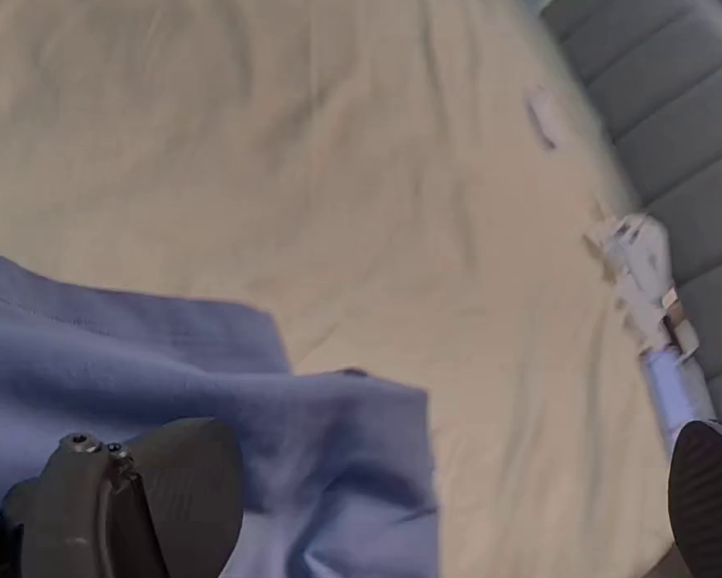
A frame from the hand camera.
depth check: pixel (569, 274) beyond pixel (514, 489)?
Yes.
